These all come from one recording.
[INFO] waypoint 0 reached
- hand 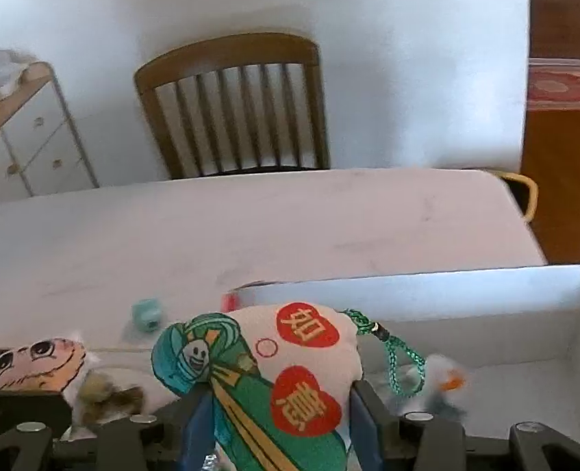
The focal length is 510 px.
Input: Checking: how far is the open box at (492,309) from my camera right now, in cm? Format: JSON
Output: {"estimate_cm": 36.4}
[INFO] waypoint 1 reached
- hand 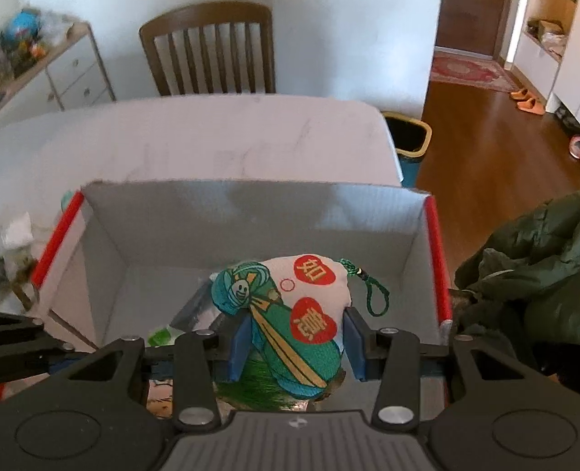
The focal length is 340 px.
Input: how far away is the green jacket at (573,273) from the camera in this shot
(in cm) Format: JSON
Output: {"estimate_cm": 38.8}
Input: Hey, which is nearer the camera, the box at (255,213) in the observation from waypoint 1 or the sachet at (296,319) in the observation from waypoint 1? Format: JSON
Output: {"estimate": "sachet"}
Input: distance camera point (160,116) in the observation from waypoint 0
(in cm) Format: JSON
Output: {"estimate_cm": 122.5}
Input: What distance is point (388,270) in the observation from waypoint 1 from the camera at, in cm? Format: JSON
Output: {"estimate_cm": 28.8}
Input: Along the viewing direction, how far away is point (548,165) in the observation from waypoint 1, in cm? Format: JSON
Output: {"estimate_cm": 146.9}
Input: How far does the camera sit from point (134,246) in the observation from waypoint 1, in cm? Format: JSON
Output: {"estimate_cm": 30.0}
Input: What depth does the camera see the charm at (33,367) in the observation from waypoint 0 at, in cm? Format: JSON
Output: {"estimate_cm": 18.4}
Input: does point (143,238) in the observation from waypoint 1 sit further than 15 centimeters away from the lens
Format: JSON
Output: {"estimate": true}
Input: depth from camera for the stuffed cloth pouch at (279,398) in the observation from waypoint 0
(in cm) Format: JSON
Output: {"estimate_cm": 13.3}
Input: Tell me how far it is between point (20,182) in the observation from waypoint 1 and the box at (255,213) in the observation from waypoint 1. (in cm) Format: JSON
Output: {"estimate_cm": 47.8}
